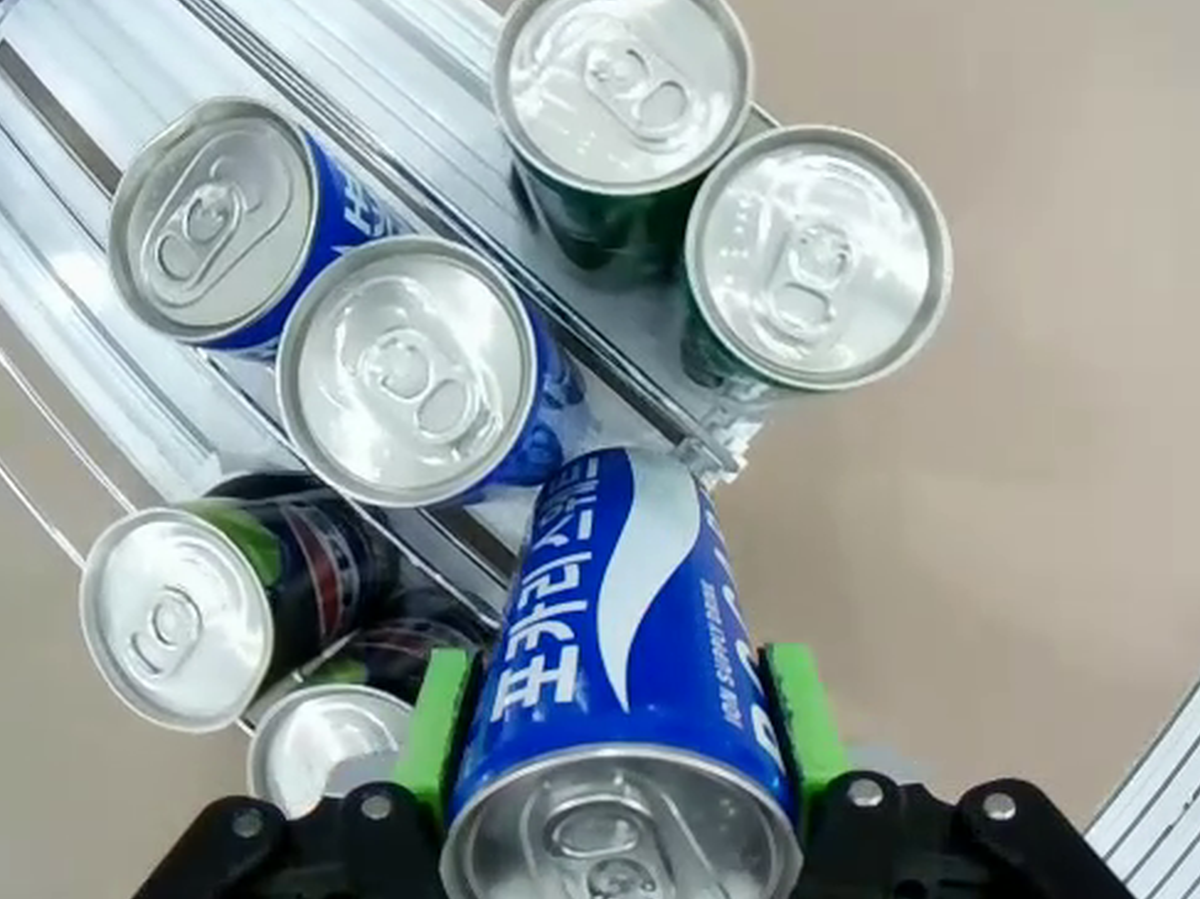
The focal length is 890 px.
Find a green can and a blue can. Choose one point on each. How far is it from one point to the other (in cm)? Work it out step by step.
Green can: pixel (821, 264), depth ~ 16.5 cm
Blue can: pixel (235, 208), depth ~ 16.7 cm
Difference across the image ~ 11.8 cm
Depth difference = 16.7 - 16.5 = 0.2 cm
Straight-line distance = sqrt(difference across the image**2 + depth difference**2) = sqrt(11.8**2 + 0.2**2) = 11.8 cm
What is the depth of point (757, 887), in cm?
10.4
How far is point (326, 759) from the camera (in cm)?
17.9
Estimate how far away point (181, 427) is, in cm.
30.1
